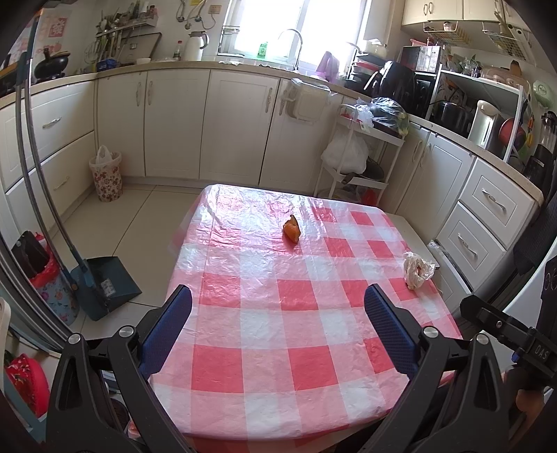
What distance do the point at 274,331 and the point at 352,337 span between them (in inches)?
4.36

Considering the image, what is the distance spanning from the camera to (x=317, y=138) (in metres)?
1.144

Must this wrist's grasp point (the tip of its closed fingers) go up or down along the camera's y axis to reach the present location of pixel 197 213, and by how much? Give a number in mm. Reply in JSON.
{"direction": "up", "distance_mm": 61}

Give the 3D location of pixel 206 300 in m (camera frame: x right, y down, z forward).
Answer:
(-0.093, 0.099, 0.262)

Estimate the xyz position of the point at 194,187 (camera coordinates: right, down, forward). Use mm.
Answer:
(-525, -248, 1281)

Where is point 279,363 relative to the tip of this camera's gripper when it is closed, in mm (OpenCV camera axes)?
(3, 125, 82)

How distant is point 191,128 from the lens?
1.051 metres

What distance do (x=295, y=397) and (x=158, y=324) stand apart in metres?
0.193

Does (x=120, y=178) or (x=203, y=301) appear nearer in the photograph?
(x=203, y=301)

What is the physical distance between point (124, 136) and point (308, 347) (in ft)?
4.596

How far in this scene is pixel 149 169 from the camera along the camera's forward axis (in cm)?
115.0

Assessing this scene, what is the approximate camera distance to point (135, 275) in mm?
711

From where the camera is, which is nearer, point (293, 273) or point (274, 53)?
point (293, 273)

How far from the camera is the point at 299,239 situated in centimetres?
41.6

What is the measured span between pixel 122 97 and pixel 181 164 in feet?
1.953

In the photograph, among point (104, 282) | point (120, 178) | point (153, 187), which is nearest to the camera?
point (104, 282)

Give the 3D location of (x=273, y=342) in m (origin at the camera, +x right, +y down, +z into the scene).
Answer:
(-0.005, 0.142, 0.235)

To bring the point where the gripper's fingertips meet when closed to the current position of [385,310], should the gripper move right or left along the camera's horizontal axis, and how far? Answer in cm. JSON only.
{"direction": "right", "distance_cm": 5.2}

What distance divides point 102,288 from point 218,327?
2.287ft

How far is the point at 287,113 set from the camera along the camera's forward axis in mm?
1053

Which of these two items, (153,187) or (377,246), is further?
(153,187)

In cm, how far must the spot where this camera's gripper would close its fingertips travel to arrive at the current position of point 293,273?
21.7

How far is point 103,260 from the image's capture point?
68.0cm

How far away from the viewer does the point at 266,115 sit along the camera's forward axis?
1.059 m

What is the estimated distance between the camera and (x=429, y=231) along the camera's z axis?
2.826 feet

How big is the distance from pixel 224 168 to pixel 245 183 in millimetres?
164

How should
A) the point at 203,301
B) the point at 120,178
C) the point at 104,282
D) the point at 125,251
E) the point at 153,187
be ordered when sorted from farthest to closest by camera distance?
the point at 153,187 → the point at 120,178 → the point at 125,251 → the point at 104,282 → the point at 203,301
